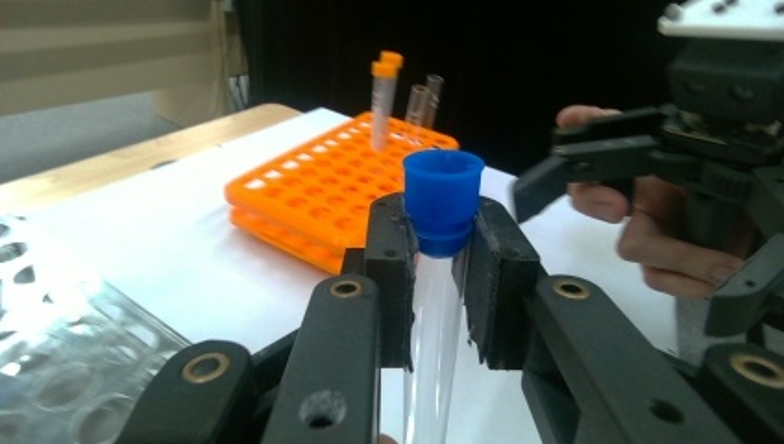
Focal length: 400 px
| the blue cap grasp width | 1.7 cm |
